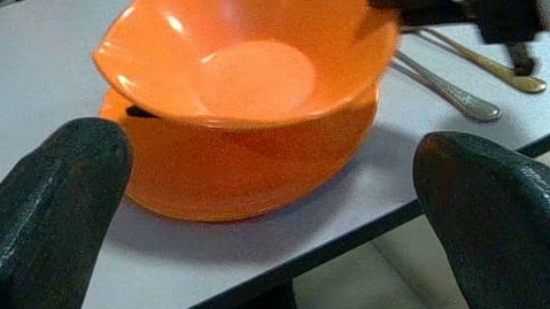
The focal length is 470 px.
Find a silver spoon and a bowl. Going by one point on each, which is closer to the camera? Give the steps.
Silver spoon: pixel (470, 105), depth ≈ 31.9 cm
Bowl: pixel (245, 39), depth ≈ 36.1 cm
Compare the depths: 31.9 < 36.1
Closer to the camera: silver spoon
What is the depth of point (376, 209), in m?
0.266
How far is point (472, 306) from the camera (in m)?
0.083
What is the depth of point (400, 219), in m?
0.269
